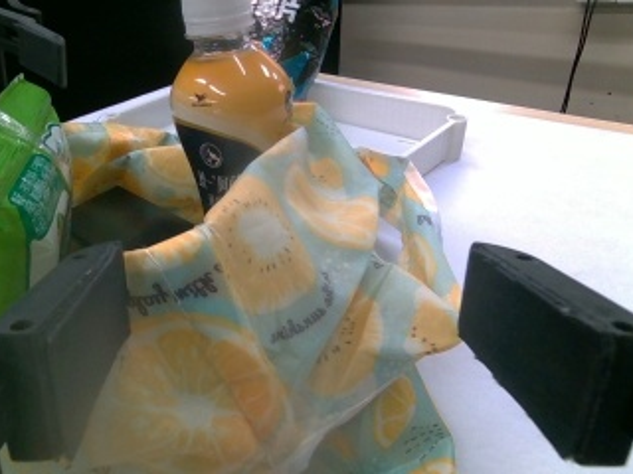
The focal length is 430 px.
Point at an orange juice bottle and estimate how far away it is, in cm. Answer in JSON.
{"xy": [232, 109], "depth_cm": 19.1}
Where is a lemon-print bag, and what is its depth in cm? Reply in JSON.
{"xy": [262, 297], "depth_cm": 13.2}
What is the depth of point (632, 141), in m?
0.36
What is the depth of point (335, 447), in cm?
15.2
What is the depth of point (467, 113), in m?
0.45
